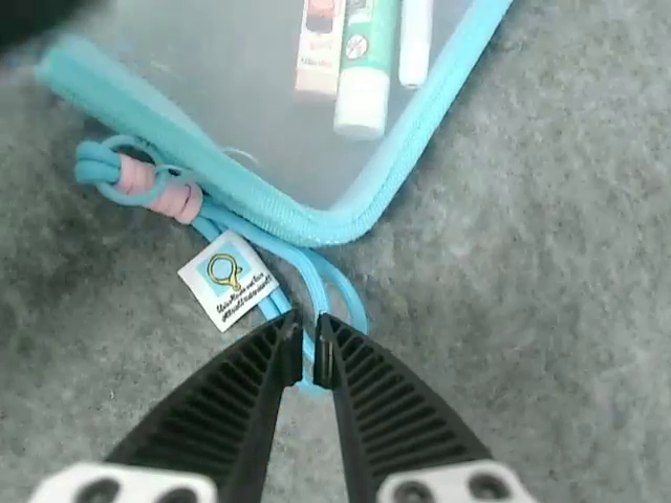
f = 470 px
- Tell me how far into the scene pixel x=544, y=228 sits, measured from the camera. [inches] Leave out the unit.
= 8.2
- what is distance of pixel x=512, y=307 to the camera
[inches] Leave out the unit.
= 8.1
- Which lies at the greater depth: pixel x=535, y=214 or pixel x=157, y=455?
= pixel x=535, y=214
- How far back from the lens is pixel x=267, y=400? [inches] Leave out the unit.
= 4.1
- Tell me the distance between the camera and pixel x=630, y=57. [inches] Leave out the unit.
= 8.5
- Find the distance between pixel x=473, y=424 and the camera. [inches] Leave out the unit.
= 7.9
- Tell me the distance between pixel x=544, y=228 and pixel x=535, y=214. [inches] Leave out the unit.
= 0.3
